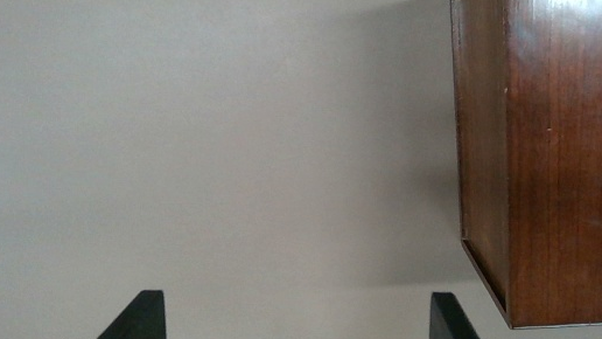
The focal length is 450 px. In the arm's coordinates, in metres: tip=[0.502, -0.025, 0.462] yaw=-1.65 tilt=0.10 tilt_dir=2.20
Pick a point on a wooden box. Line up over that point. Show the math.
Wooden box: pixel (574, 37)
Going straight down, the gripper lands at: (343, 139)
Gap right in the image ≈ 0.205 m
Gap up in the image ≈ 0.115 m
Image right, in the arm's axes = (cos(yaw), sin(yaw)) = (cos(-1.65), sin(-1.65)) = (-0.079, -0.997)
Image up, in the arm's axes = (-sin(yaw), cos(yaw)) = (0.997, -0.079)
Move = gap right × image right + gap up × image up = 0.205 × (-0.079, -0.997) + 0.115 × (0.997, -0.079) = (0.098, -0.213) m
Target = tip + move = (0.502, -0.025) + (0.098, -0.213) = (0.600, -0.238) m
Distance to move = √(0.098² + (-0.213)²) = 0.234 m
Lined up already (within 0.02 m)? 0.234 ≥ 0.02, so no
